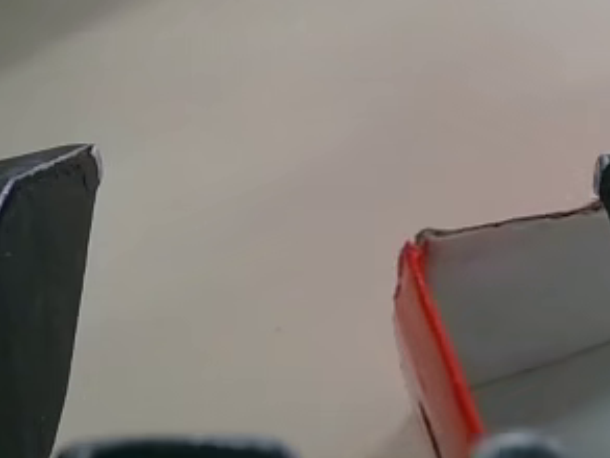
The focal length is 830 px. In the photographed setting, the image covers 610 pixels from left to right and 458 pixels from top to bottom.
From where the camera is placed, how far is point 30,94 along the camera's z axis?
263mm

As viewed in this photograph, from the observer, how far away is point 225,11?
0.275m

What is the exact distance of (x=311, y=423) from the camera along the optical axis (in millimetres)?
198

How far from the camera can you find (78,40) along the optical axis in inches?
10.78

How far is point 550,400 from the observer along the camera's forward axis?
0.643 ft

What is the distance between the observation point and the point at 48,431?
0.083m

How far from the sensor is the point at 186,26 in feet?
0.895

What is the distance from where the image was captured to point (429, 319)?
0.398 ft

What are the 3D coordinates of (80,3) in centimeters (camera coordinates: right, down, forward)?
(-8.0, -8.0, 28.3)

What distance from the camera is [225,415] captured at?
202 mm
